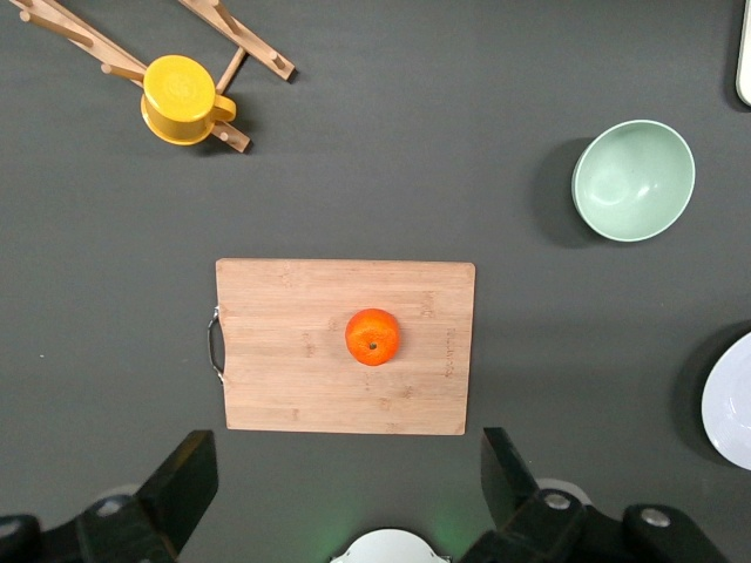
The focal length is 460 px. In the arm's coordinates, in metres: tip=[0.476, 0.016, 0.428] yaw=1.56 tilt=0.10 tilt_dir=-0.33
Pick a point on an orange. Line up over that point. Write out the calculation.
Orange: at (371, 333)
Where the gripper would land: (381, 273)
Error right in the picture ~ -0.012 m
Error up in the picture ~ -0.062 m
Picture right, in the arm's axes = (cos(yaw), sin(yaw)) = (cos(1.56), sin(1.56)) = (0.011, 1.000)
Picture up, in the arm's axes = (-sin(yaw), cos(yaw)) = (-1.000, 0.011)
Move = error right * picture right + error up * picture up = -0.012 * (0.011, 1.000) + (-0.062) * (-1.000, 0.011) = (0.062, -0.013) m
Goal = tip + move = (0.476, 0.016) + (0.062, -0.013) = (0.538, 0.003) m
Distance to move = sqrt(0.062**2 + (-0.013)**2) = 0.063 m
Lined up already (within 0.02 m)? 0.063 >= 0.02, so no
